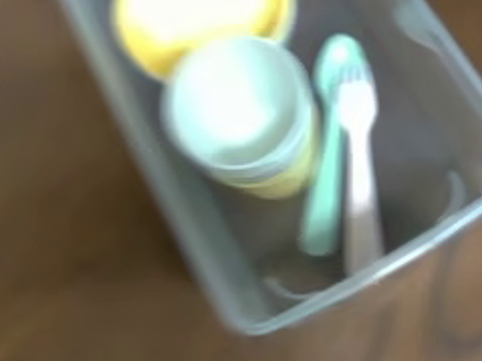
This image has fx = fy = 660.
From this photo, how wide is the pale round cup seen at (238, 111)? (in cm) 8.2 centimeters
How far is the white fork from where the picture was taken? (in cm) 45.8 centimeters
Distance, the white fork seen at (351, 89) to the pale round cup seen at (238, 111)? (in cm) 12.5 centimeters
